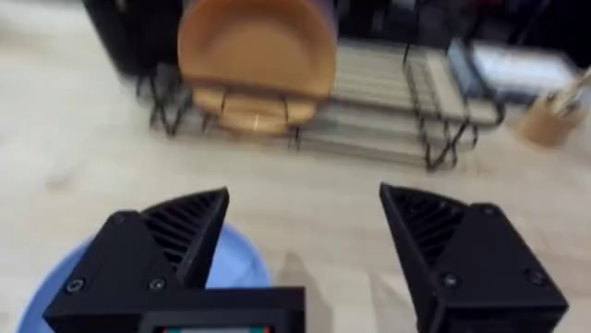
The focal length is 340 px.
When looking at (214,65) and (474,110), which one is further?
(474,110)

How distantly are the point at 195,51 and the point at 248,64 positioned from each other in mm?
61

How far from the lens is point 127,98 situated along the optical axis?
0.443 m

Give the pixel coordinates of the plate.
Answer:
(231, 268)

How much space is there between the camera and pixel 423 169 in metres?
0.409

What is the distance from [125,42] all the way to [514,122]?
1.743 ft

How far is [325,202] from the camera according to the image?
14.18 inches

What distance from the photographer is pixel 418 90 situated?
0.532 metres

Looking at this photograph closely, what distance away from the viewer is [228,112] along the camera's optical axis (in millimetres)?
407

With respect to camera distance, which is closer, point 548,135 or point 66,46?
point 548,135

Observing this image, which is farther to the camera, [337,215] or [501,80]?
[501,80]

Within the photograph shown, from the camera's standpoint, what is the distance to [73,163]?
0.359 m

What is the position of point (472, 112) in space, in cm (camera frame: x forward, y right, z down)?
(50.7, 25.9, -7.4)

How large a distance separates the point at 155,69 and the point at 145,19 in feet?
0.201

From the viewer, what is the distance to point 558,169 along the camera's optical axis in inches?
17.19

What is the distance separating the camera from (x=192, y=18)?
1.179 feet

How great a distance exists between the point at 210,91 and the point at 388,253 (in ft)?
0.884

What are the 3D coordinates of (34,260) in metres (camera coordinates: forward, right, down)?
(0.286, -0.224, 0.084)
